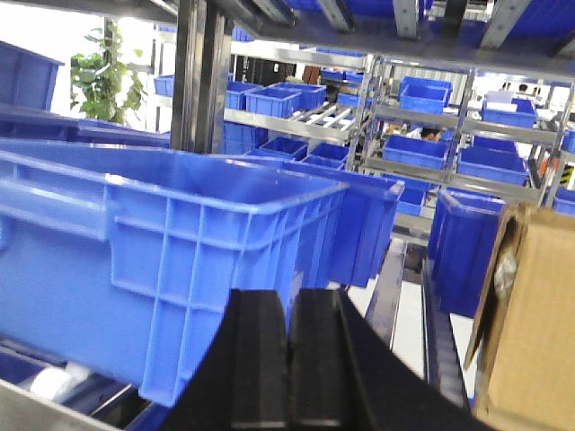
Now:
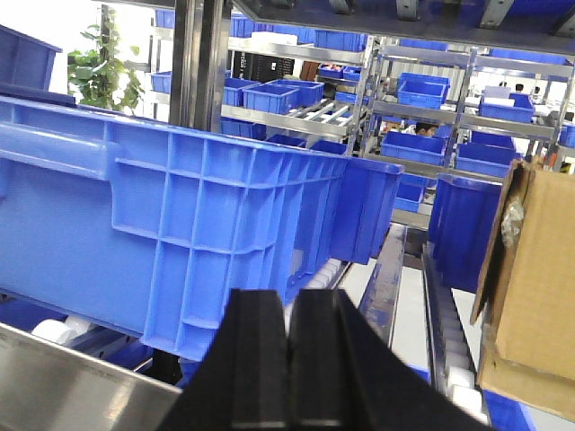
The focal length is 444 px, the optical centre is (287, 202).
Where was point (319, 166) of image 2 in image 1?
[316, 204]
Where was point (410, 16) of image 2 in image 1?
[410, 37]
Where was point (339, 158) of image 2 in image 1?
[337, 191]
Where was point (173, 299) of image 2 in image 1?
[171, 354]
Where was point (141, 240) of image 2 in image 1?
[139, 296]
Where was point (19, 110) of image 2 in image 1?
[21, 168]
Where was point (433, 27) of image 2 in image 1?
[433, 46]
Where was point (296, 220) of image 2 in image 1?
[292, 263]
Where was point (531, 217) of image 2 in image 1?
[523, 270]
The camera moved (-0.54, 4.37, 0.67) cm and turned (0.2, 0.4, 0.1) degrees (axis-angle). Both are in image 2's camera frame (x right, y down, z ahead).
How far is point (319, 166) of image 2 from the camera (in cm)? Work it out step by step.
In image 1: (316, 204)
Lens distortion: small
With the camera's turn undone = (316, 204) rotated by (-0.2, -0.4, -0.1) degrees = (313, 206)
Parallax in y = 206 - 166 = 40 px
Pixels from centre = 206 - 202 = 4 px
Depth = (focal length · move down - pixels from centre · move ahead) / parallax = (444 · 4.37 - 4 · 0.67) / 40 = (1940.28 - 2.68) / 40 = 1937.6 / 40 = 48.4 cm
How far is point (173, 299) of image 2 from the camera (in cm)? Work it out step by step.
In image 1: (171, 354)
Lens distortion: small
With the camera's turn undone = (171, 354) rotated by (-0.2, -0.4, -0.1) degrees = (168, 356)
Parallax in y = 356 - 299 = 57 px
Pixels from centre = 356 - 202 = 154 px
Depth = (focal length · move down - pixels from centre · move ahead) / parallax = (444 · 4.37 - 154 · 0.67) / 57 = (1940.28 - 103.18) / 57 = 1837.1 / 57 = 32.2 cm
